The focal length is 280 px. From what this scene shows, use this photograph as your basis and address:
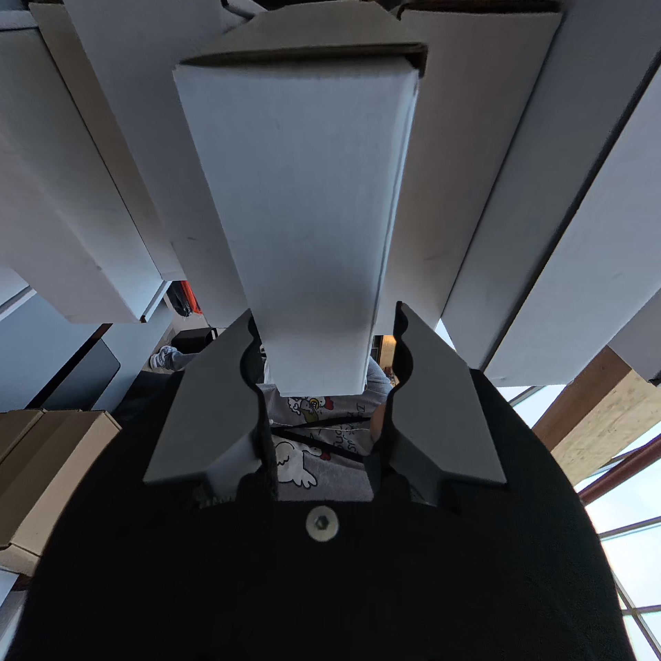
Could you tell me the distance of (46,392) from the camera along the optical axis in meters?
0.504

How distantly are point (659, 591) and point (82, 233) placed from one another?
253.47 inches

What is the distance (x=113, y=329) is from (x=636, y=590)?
6.521 m

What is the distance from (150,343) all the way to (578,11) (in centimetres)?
95.2

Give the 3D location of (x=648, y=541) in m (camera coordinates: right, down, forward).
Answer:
(4.308, 2.849, 3.753)

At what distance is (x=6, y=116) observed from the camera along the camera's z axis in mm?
120

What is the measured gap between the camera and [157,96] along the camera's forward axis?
0.110 metres

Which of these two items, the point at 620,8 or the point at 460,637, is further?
the point at 620,8

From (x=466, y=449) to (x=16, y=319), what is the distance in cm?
67.3

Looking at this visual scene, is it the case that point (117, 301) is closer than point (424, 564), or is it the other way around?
point (424, 564)

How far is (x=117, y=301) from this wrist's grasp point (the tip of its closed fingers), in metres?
0.154

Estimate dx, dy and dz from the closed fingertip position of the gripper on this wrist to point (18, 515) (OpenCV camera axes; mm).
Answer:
(-303, 195, 117)

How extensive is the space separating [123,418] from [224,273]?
0.703 m

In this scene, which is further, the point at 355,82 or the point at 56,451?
the point at 56,451

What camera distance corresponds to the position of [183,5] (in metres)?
0.093

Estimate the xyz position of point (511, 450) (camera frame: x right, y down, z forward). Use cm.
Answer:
(4.3, 2.9, 6.6)

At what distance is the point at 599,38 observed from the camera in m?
0.081

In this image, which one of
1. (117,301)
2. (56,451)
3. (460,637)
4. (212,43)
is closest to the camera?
(460,637)

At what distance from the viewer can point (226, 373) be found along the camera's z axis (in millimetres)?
90

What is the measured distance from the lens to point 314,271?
9.4 centimetres

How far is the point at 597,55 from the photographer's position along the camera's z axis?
0.082 metres

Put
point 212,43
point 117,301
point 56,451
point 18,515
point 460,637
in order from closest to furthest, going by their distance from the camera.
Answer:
point 460,637 → point 212,43 → point 117,301 → point 18,515 → point 56,451

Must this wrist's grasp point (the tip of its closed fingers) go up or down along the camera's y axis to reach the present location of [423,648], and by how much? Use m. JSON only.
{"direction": "down", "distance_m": 0.057}

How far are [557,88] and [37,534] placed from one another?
0.504 m

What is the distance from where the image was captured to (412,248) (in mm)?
153

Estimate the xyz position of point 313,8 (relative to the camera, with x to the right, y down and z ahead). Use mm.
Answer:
(-6, -113, 98)

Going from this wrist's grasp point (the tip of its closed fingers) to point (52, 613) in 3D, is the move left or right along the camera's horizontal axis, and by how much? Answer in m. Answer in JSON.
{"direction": "left", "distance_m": 0.043}
